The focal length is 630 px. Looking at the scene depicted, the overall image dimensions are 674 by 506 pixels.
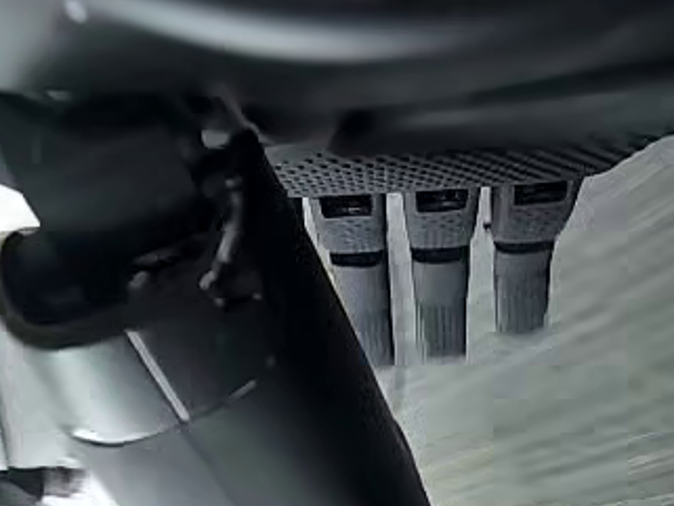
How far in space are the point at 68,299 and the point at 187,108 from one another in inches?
0.86

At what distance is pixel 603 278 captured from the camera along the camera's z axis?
2.223 feet

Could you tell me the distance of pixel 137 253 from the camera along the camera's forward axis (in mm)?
64

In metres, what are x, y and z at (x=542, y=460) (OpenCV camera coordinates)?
(0.250, 0.251, 0.730)

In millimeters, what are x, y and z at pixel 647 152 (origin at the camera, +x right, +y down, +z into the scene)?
(311, -98, 647)

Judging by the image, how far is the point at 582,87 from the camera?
0.208ft

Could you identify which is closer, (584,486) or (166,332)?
(166,332)

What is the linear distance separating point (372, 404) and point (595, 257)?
0.665m

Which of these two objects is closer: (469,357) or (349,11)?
(349,11)

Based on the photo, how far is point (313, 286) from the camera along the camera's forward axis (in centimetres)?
7.5

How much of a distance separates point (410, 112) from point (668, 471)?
686 millimetres

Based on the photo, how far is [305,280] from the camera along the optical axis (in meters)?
0.074

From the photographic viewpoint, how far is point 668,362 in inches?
24.46

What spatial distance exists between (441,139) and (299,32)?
0.024 meters

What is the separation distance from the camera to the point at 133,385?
0.204ft

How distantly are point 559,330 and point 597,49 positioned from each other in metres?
0.706

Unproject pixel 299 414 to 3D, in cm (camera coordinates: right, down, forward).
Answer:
(-0.4, 1.8, 7.0)

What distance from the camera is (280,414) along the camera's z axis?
0.069m

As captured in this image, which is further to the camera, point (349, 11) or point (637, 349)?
point (637, 349)

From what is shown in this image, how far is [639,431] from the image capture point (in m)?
0.642
